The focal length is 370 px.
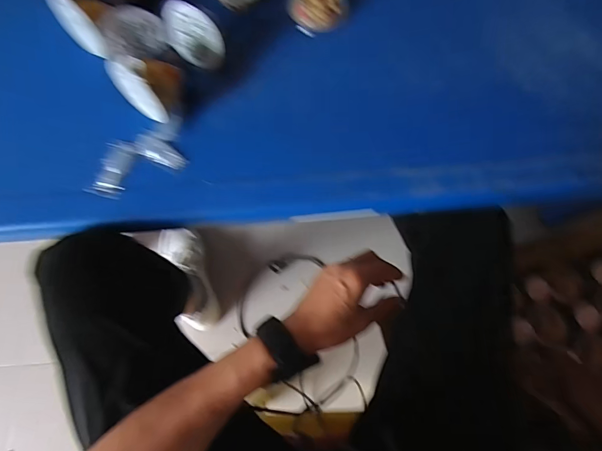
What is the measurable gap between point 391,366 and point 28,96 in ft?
2.032

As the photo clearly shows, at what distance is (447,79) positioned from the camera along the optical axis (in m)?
0.647

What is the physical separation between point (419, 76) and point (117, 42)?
1.641 ft

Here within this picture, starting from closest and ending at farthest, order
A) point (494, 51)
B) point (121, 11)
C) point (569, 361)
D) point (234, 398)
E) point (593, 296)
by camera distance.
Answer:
1. point (234, 398)
2. point (121, 11)
3. point (569, 361)
4. point (494, 51)
5. point (593, 296)

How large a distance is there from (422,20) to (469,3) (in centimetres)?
7.8

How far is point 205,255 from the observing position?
2.732ft

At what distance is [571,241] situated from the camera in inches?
26.17

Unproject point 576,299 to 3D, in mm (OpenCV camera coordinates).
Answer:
(523, 140, 684)

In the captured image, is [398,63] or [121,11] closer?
[121,11]

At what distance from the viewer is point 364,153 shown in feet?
2.433

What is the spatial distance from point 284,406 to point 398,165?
1.672 feet

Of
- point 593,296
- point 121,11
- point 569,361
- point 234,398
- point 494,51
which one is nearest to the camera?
point 234,398

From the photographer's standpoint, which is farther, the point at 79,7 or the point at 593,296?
the point at 593,296

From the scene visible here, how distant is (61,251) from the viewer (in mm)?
379

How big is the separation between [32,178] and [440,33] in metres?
0.695

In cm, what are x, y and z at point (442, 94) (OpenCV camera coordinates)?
(25.8, -23.9, 65.7)

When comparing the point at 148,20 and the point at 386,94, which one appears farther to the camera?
the point at 386,94

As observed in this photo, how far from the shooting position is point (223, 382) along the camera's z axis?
0.332 meters

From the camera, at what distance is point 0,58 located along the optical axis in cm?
49.0

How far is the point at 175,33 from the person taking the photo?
42.4 cm

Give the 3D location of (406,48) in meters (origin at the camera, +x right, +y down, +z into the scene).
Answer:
(0.196, -0.326, 0.665)

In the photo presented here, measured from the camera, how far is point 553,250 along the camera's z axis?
681mm

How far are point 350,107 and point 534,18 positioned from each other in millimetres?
329
